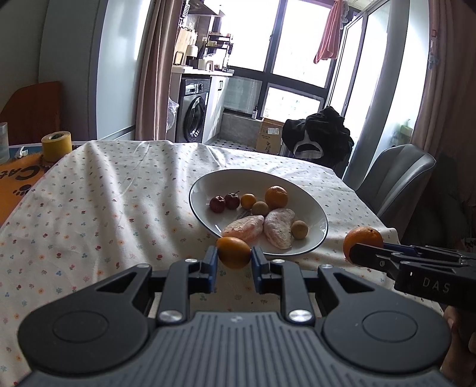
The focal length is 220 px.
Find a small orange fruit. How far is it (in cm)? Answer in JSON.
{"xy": [276, 195], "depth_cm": 35.1}
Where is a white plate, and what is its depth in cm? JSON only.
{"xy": [223, 182], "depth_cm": 36.9}
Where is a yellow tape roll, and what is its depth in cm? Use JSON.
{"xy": [56, 144], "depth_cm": 36.1}
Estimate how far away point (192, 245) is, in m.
0.27
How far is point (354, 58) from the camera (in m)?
1.50
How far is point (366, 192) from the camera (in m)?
1.19
